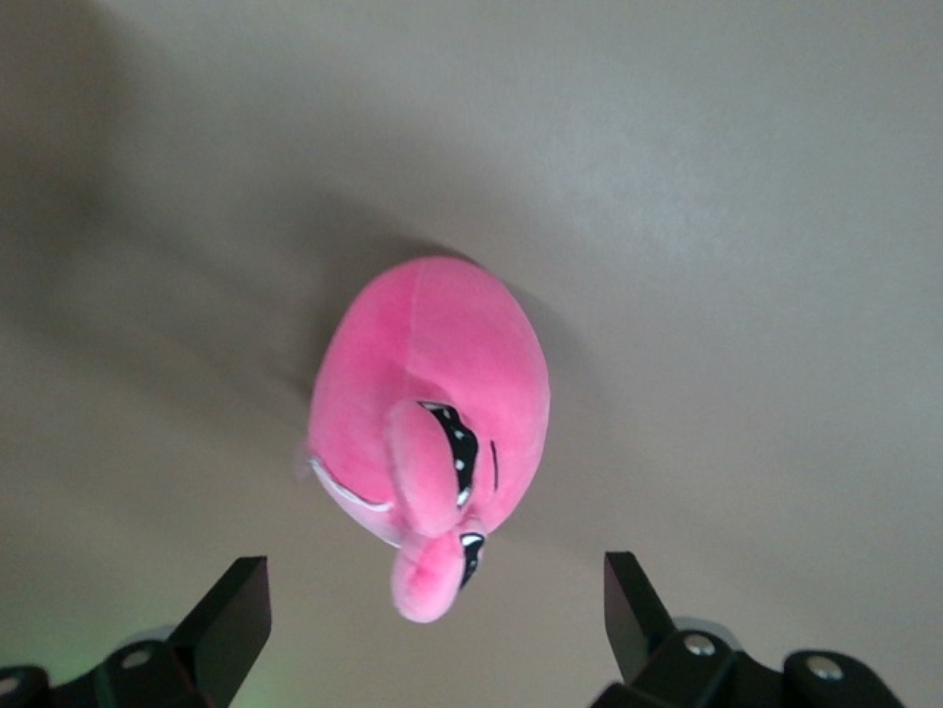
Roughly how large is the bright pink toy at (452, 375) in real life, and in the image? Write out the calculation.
Actual size ≈ 16.3 cm
Edge pixels: (358, 521), (507, 291)
Apparent size = √((507 - 358)² + (521 - 291)²) = 274 px
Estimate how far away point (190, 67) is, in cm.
38.2
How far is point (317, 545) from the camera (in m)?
0.497
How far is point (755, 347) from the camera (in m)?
0.412
